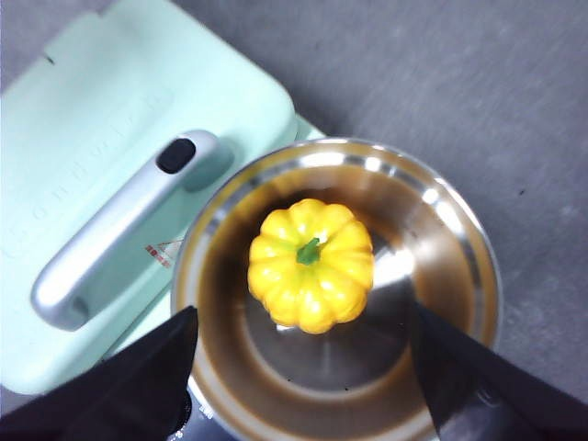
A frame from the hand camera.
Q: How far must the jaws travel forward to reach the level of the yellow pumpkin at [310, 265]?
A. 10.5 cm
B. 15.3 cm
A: A
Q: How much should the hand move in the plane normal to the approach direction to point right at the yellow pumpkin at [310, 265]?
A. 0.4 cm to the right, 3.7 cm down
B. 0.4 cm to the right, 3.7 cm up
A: A
